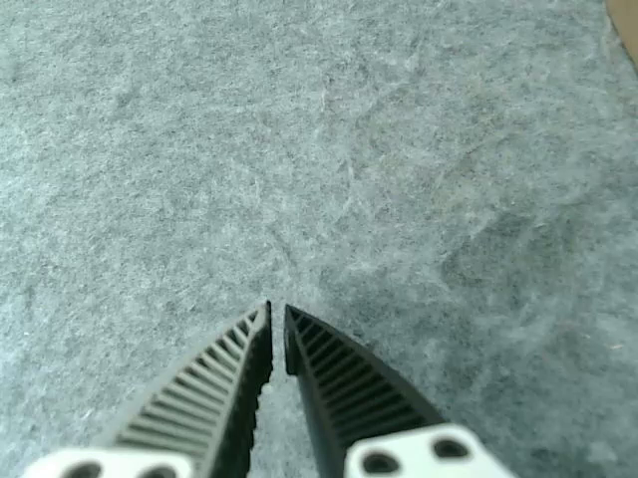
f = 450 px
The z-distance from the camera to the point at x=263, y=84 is 192 mm.
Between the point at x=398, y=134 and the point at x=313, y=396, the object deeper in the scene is the point at x=398, y=134.
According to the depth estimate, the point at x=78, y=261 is 178 mm from the camera.
